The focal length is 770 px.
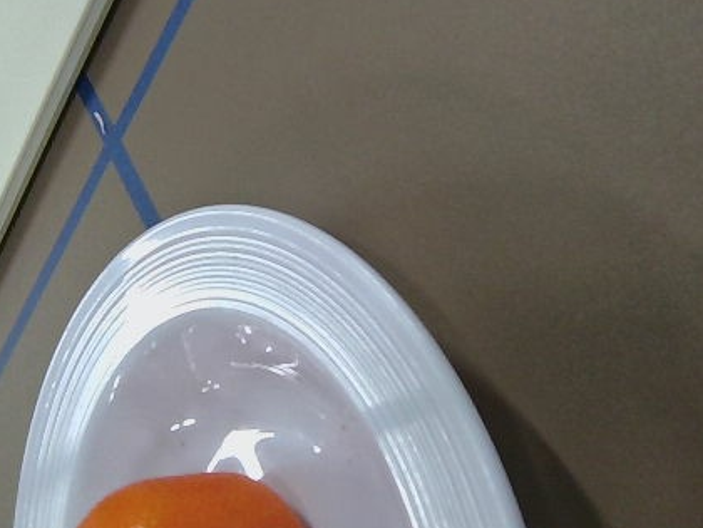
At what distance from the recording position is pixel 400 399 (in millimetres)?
164

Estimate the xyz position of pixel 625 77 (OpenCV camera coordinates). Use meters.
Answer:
(0.061, -0.041, 0.173)

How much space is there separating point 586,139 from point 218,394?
128 mm

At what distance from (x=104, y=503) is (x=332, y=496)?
0.200ft

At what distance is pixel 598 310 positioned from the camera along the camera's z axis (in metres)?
0.17

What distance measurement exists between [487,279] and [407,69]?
6.6 centimetres

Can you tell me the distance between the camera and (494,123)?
7.74 inches

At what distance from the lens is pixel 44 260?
37.4cm

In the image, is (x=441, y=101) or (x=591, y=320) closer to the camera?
(x=591, y=320)

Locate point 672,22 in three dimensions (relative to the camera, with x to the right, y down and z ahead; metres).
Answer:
(0.069, -0.052, 0.167)

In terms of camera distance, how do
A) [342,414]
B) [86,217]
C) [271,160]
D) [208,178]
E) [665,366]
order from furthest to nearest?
1. [86,217]
2. [208,178]
3. [271,160]
4. [342,414]
5. [665,366]

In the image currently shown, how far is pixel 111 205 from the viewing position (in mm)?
331

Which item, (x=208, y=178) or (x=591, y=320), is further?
(x=208, y=178)

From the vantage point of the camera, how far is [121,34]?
1.113ft

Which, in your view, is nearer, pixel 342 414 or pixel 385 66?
pixel 342 414

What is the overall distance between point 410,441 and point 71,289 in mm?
238

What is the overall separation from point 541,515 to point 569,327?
0.140 ft

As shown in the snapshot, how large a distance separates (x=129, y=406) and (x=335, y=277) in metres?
0.11

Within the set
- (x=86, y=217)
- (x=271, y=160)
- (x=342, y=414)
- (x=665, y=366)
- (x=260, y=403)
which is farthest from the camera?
(x=86, y=217)

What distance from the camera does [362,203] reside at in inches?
8.92

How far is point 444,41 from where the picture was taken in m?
0.21

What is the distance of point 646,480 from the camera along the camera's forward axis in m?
0.16

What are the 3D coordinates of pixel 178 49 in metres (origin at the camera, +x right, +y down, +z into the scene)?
(-0.069, -0.086, 0.305)
